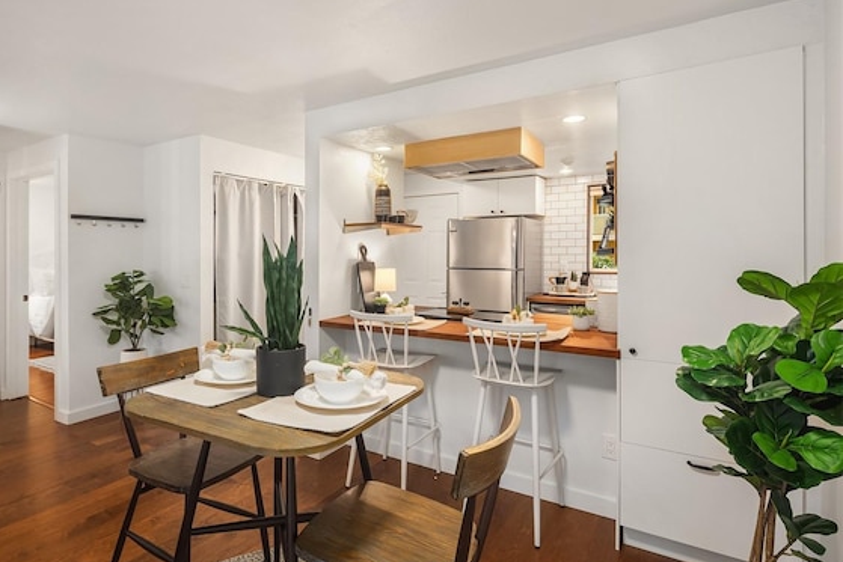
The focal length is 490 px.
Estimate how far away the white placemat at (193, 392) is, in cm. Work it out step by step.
Opposite edges: (144, 391), (255, 386)
Actual size ≈ 36.6 cm
Size in pixels = √((255 − 144)² + (391 − 386)²) = 111 px
Distance from the camera = focal length × actual size ÷ size in pixels = 490 × 36.6 ÷ 111 = 161.6 cm
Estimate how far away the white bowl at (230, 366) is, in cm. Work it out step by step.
Opposite edges: (210, 366), (250, 369)
Actual size ≈ 13.9 cm
Size in pixels = √((250 − 210)² + (369 − 366)²) = 40 px
Distance from the camera = focal length × actual size ÷ size in pixels = 490 × 13.9 ÷ 40 = 170.3 cm
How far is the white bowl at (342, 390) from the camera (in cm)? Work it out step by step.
Opposite edges: (313, 384), (364, 382)
Actual size ≈ 14.6 cm
Size in pixels = √((364 − 313)² + (384 − 382)²) = 51 px
Distance from the camera = focal length × actual size ÷ size in pixels = 490 × 14.6 ÷ 51 = 140.3 cm
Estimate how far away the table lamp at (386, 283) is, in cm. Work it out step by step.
Opposite edges: (388, 267), (388, 296)
Actual size ≈ 21.2 cm
Size in pixels = 296 − 267 = 29 px
Distance from the camera = focal length × actual size ÷ size in pixels = 490 × 21.2 ÷ 29 = 358.2 cm
